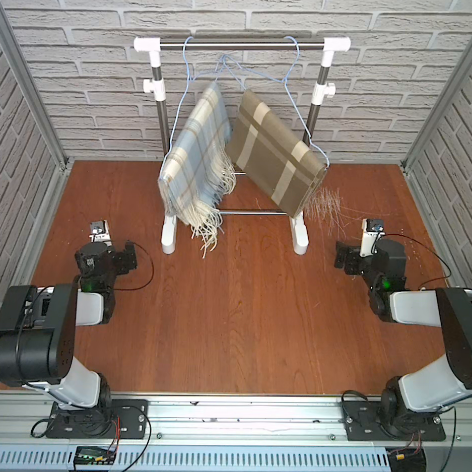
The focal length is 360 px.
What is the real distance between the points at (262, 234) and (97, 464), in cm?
65.2
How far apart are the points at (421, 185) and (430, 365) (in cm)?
78.5
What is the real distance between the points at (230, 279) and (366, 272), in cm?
33.4
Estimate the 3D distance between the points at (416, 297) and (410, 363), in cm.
31.8
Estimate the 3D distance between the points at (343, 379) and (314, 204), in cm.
48.9
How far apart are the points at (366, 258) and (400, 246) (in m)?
0.10
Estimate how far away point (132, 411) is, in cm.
75.9
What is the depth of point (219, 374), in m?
0.81
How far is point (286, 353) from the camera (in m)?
0.85
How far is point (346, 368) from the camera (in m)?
0.83
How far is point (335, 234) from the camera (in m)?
1.05
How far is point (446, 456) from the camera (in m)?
0.71
